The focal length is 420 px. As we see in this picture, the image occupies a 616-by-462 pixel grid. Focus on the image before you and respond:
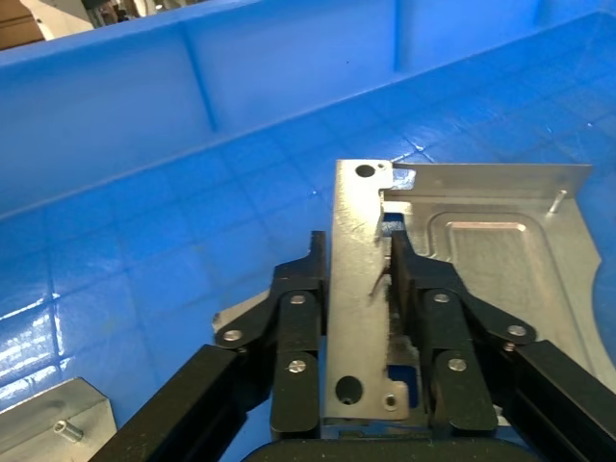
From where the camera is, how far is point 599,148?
300mm

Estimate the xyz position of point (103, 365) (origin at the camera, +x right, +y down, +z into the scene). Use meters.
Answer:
(-0.109, 0.072, 0.228)

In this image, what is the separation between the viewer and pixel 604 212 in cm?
26.1

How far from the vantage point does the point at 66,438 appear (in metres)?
0.203

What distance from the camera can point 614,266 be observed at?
0.234m

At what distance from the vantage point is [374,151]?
0.323m

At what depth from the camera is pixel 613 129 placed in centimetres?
31.4

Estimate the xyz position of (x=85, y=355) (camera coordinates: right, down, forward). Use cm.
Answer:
(-12.1, 6.8, 23.3)

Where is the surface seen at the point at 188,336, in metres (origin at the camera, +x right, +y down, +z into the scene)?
(-0.066, 0.058, 0.234)

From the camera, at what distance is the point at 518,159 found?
302 mm

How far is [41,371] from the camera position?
230 millimetres

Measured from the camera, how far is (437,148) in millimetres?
317
